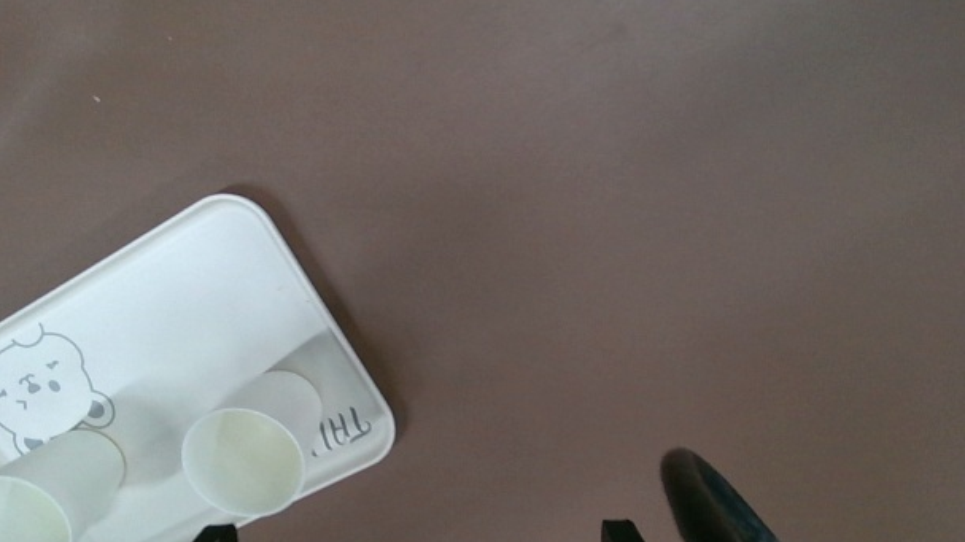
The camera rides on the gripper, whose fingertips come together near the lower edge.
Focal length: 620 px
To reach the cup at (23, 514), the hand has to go left.
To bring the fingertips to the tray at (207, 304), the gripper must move 6.4 inches to the left, 1.2 inches up and 10.8 inches forward.
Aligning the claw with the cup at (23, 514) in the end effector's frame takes 10.6 inches to the left and 4.0 inches down.
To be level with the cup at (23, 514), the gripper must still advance 8.7 inches.
